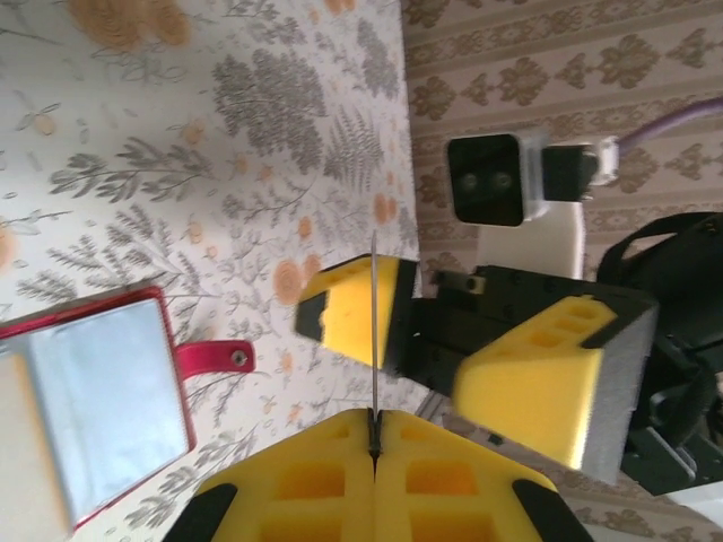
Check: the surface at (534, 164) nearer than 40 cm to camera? Yes
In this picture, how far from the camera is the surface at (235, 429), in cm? 31.3 cm
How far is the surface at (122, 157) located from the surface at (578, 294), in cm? 23.5 cm
